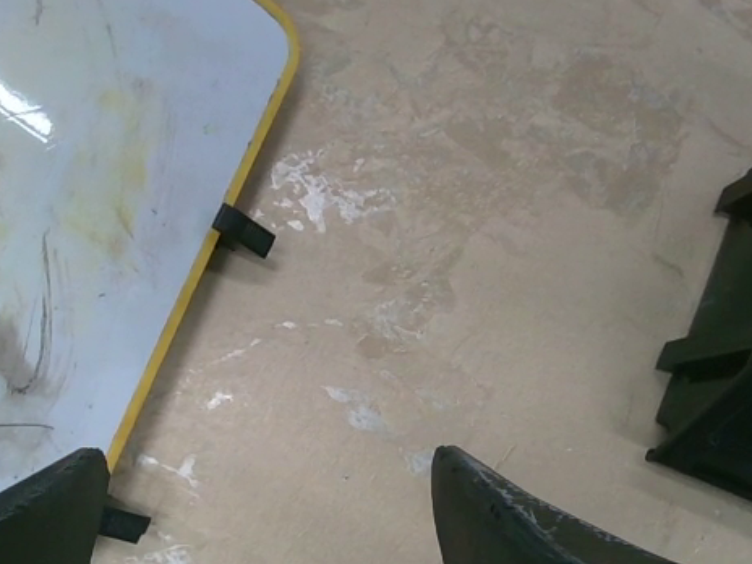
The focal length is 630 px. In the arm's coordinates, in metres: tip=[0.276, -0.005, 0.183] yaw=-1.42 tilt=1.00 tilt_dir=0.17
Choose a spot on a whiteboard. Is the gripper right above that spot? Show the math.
Whiteboard: at (13, 138)
Going straight down, the gripper lands at: (286, 462)
Gap right in the picture ≈ -0.109 m
Gap up in the picture ≈ 0.129 m
Picture right, in the arm's axes = (cos(yaw), sin(yaw)) = (cos(-1.42), sin(-1.42)) = (0.150, -0.989)
Picture up, in the arm's axes = (-sin(yaw), cos(yaw)) = (0.989, 0.150)
Move = gap right × picture right + gap up × picture up = -0.109 × (0.150, -0.989) + 0.129 × (0.989, 0.150) = (0.111, 0.127) m
Target = tip + move = (0.276, -0.005) + (0.111, 0.127) = (0.387, 0.122) m
Length of the move = √(0.111² + 0.127²) = 0.169 m
Lined up (within 0.02 m)? 0.169 ≥ 0.02, so no
